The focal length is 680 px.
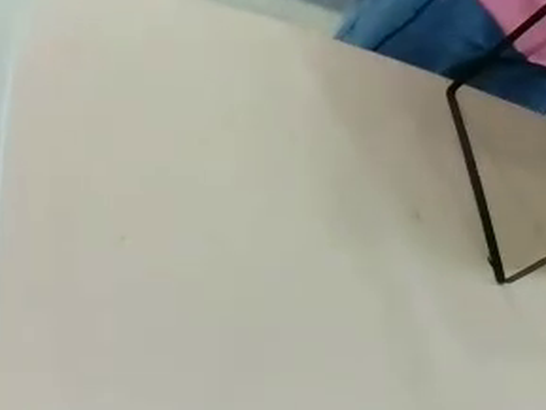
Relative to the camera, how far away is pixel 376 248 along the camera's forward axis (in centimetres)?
55.0

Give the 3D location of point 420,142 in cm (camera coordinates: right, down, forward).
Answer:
(14.1, -6.3, 65.0)

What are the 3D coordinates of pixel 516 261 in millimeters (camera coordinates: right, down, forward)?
(235, 50, 628)

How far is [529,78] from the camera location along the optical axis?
86.7cm

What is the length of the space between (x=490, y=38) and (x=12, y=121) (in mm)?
613

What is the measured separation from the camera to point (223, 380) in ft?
1.39

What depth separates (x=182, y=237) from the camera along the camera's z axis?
0.47m

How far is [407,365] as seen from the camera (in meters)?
0.50

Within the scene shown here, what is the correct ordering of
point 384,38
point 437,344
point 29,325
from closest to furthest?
point 29,325
point 437,344
point 384,38

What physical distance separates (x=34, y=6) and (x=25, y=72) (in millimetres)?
72

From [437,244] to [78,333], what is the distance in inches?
12.98

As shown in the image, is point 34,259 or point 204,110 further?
point 204,110

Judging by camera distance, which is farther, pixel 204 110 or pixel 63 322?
pixel 204 110

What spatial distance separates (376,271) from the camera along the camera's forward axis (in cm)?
53.7

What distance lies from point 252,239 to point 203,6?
9.30 inches

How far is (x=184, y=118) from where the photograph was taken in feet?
1.71

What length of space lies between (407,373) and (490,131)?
1.084ft

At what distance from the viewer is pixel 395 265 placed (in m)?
0.55

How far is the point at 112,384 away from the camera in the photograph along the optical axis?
38.8 centimetres

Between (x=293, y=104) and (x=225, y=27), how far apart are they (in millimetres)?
95

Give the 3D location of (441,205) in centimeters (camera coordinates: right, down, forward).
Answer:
(15.5, -0.2, 61.8)

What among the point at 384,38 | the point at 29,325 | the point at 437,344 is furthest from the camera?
the point at 384,38

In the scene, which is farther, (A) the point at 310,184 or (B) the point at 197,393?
(A) the point at 310,184
